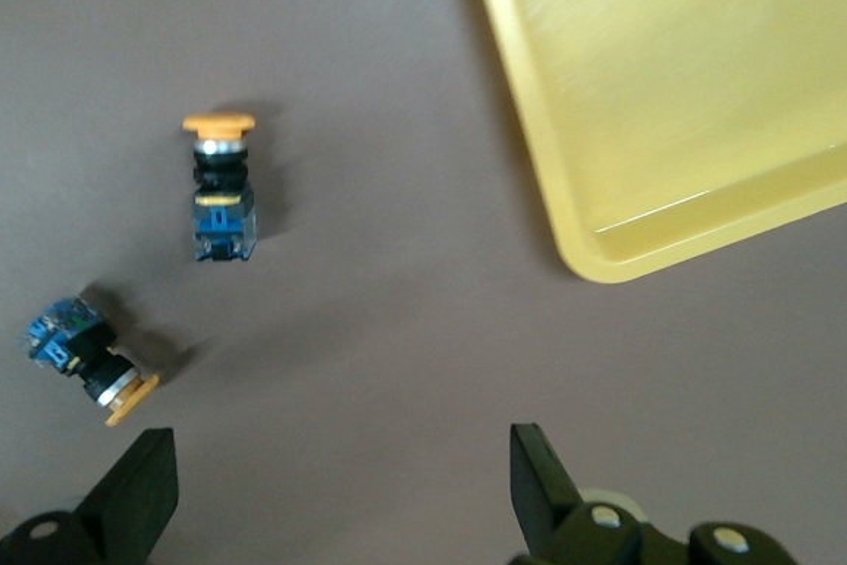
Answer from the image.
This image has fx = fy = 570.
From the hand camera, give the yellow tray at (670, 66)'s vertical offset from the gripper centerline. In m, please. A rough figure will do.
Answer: Measured in the wrist cam image, the yellow tray at (670, 66)'s vertical distance from the end effector's aim line is 0.14 m up.
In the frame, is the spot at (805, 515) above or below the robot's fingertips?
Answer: In the frame, the spot at (805, 515) is below the robot's fingertips.
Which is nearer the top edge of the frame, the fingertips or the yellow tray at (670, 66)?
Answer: The yellow tray at (670, 66) is closer to the top edge than the fingertips.
